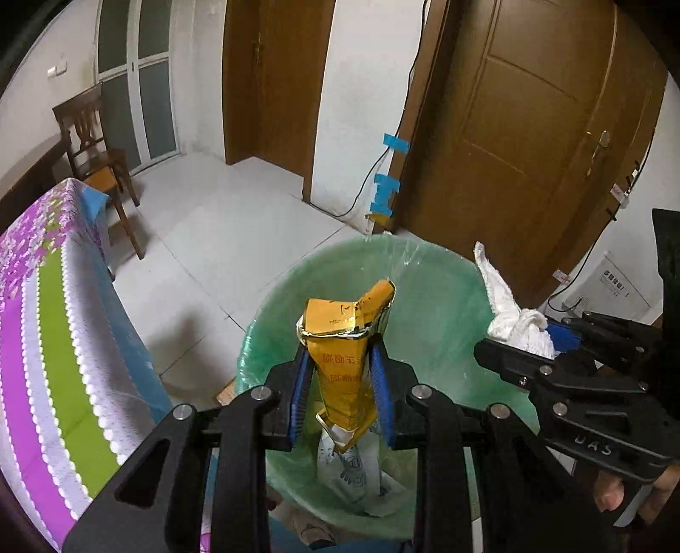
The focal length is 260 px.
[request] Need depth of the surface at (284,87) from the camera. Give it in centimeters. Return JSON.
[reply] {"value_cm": 129.6}
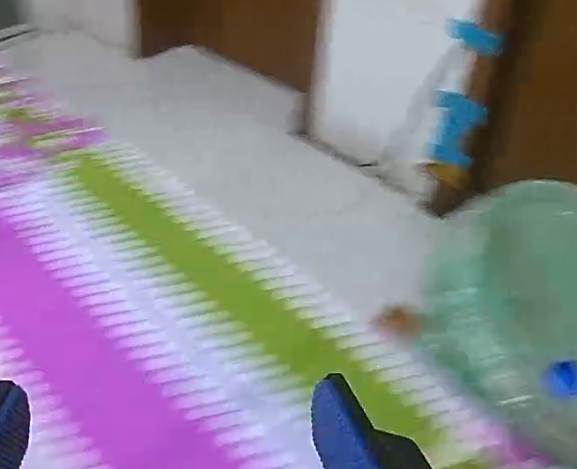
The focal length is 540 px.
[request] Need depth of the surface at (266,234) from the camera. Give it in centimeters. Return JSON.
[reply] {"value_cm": 140.6}
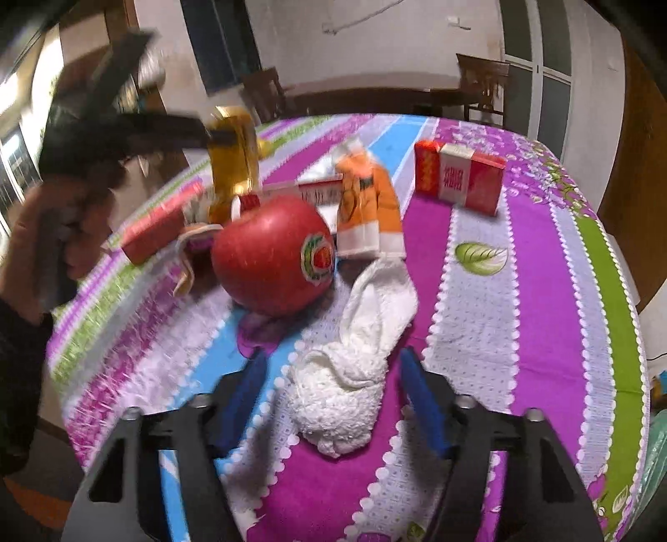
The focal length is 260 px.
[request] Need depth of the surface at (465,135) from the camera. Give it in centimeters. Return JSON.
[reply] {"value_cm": 35.1}
